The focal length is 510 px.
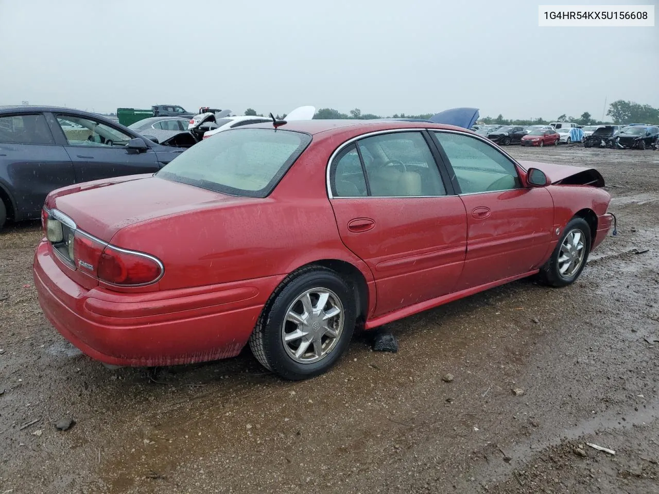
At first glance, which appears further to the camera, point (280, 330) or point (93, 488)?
point (280, 330)

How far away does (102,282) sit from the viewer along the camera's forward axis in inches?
93.4

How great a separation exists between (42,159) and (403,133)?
15.5 ft

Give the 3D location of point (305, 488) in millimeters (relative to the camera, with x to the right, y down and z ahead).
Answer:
(-101, 1019, 2139)

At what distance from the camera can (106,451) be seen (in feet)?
7.61

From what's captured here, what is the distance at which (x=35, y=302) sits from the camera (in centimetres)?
394

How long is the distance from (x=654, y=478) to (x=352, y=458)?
1350 millimetres

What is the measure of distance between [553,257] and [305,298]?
2651 millimetres

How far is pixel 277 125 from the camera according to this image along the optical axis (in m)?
3.45

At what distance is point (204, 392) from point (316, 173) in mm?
1381

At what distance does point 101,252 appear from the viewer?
2.33 metres

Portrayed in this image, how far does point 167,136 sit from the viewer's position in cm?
1317

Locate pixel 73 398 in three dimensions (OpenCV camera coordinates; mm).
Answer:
(-1370, 813, 2715)

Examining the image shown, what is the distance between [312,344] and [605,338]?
220cm

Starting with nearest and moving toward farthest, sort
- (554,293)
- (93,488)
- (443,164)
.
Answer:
(93,488), (443,164), (554,293)

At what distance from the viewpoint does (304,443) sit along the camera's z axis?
2.42 meters

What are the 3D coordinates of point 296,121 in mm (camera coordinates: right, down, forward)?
(-239, -905, 3641)

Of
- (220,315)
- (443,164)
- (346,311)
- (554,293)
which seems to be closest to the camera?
(220,315)

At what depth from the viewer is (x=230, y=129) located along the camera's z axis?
3.74 metres

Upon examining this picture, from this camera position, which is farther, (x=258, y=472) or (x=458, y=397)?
(x=458, y=397)

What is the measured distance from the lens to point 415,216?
3.21 meters

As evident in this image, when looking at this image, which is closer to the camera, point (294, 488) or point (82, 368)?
point (294, 488)

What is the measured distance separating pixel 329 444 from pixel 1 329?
2519 millimetres
